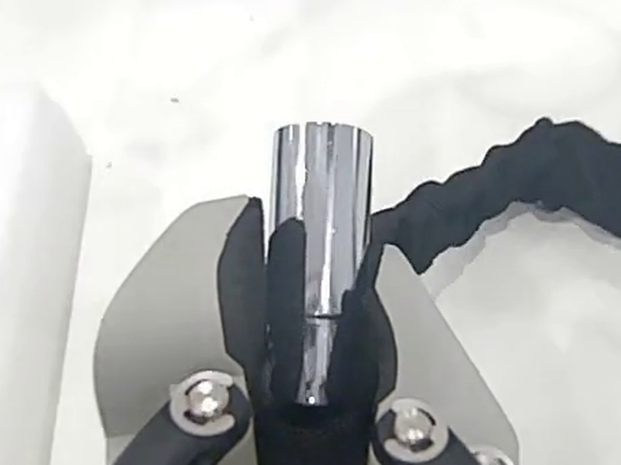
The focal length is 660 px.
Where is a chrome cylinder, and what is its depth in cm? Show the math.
Location: (320, 175)
Endpoints: (314, 405), (321, 124)
Span in the image = √((321 - 314)² + (405 - 124)²) = 281 px
Physical span ≈ 4.9 cm
Distance = focal length · physical span / span in the image = 660 · 4.9 / 281 = 11.5 cm
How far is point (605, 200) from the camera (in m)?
0.22
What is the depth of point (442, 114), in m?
0.27
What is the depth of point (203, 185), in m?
0.27
